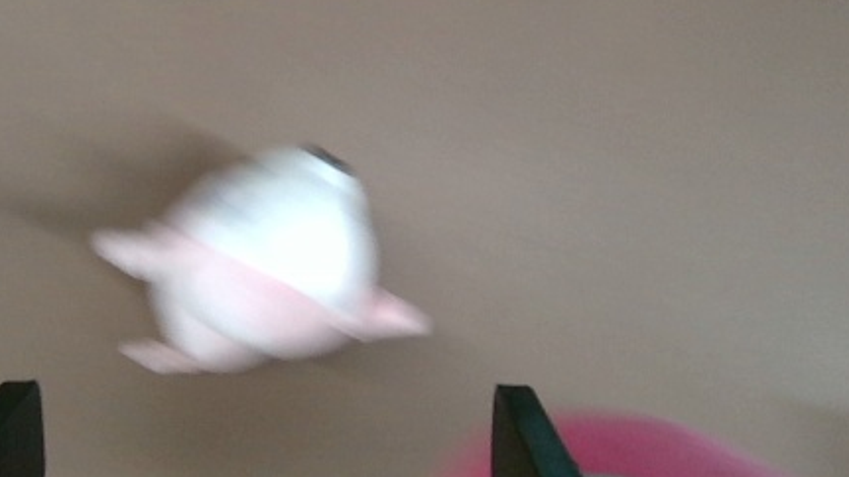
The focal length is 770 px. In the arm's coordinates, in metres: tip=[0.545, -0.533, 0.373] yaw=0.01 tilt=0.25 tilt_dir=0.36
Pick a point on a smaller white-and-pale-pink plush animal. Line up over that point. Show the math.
Smaller white-and-pale-pink plush animal: at (259, 265)
Going straight down, the gripper lands at: (192, 262)
Gap right in the image ~ 0.032 m
Gap up in the image ~ 0.000 m
Image right, in the arm's axes = (cos(yaw), sin(yaw)) = (cos(0.01), sin(0.01)) = (1.000, 0.010)
Image up, in the arm's axes = (-sin(yaw), cos(yaw)) = (-0.010, 1.000)
Move = gap right * image right + gap up * image up = 0.032 * (1.000, 0.010) + 0.000 * (-0.010, 1.000) = (0.032, 0.000) m
Goal = tip + move = (0.545, -0.533) + (0.032, 0.000) = (0.577, -0.533) m
Length of the move = sqrt(0.032**2 + 0.000**2) = 0.032 m
Lined up before moving (within 0.02 m)? 0.032 >= 0.02, so no
